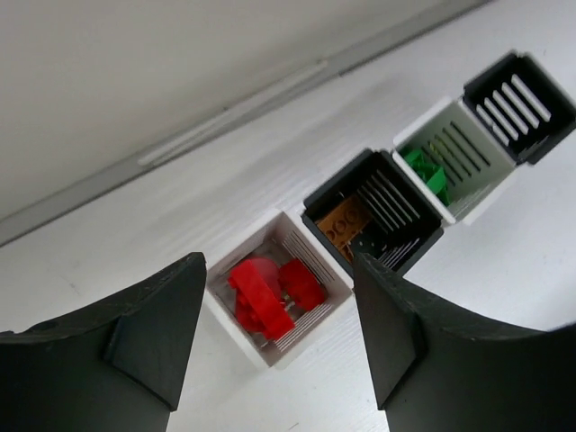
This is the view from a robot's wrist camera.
Operator: Estimate how far from the lens point column 370, row 382 is.
(A) 3.0 inches (B) 13.0 inches (C) 4.9 inches (D) 8.0 inches
Robot: (B)
Operator: How far off is point column 481, row 293 from whoever took this picture?
(A) 9.1 inches (B) 14.3 inches
Robot: (B)
Operator: Is the separation between point column 548, row 112 and the camera under 27 inches?
(A) Yes (B) No
Robot: (A)
Operator: Tell me how far it is between point column 204, row 310 and point column 481, row 293.
(A) 5.8 inches (B) 11.0 inches
Robot: (B)
Operator: Could you work out the distance between point column 193, row 188 and point column 370, row 382?
(A) 16.7 inches (B) 9.9 inches
Robot: (B)
Operator: If you measured from the camera, would point column 204, row 310 or point column 67, row 385 be closer?
(A) point column 204, row 310 (B) point column 67, row 385
Robot: (B)
Operator: Tell me whether point column 527, row 29 is closer to the camera than point column 193, row 188.
(A) Yes (B) No
Robot: (B)
Operator: How far from point column 67, row 385 is point column 527, row 29?
(A) 23.2 inches (B) 7.0 inches (C) 12.8 inches
Robot: (A)
